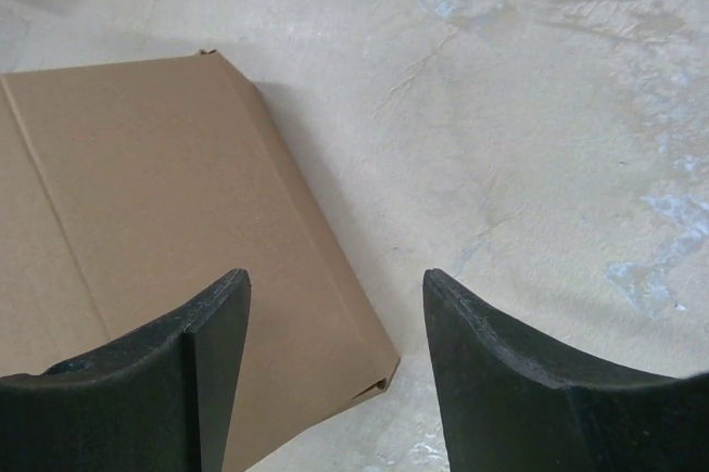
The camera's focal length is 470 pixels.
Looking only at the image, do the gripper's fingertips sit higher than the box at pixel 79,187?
No.

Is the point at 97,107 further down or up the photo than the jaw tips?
Up.

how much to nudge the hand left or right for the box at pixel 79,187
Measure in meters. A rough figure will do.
Left 0.09 m.

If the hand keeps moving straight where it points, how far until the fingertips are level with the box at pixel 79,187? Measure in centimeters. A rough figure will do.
4 cm.

